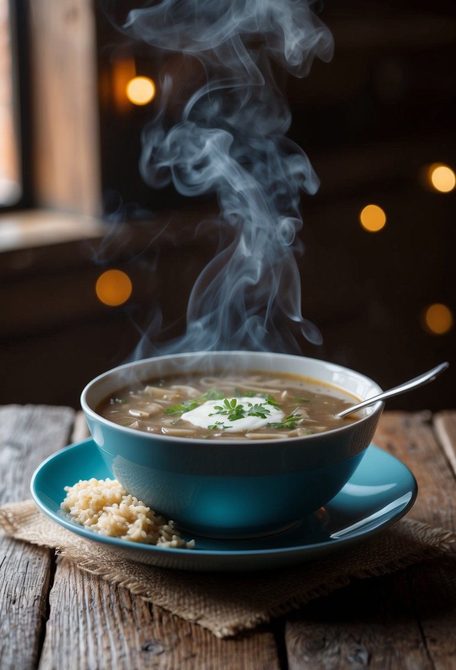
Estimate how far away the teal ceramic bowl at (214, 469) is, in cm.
80.0
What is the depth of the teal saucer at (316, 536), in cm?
82.8
